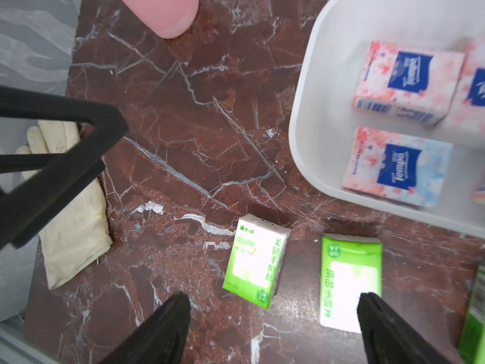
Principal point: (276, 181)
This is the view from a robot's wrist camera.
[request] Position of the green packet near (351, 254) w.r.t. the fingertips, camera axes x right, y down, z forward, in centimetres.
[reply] (6.9, 0.8, 8.5)
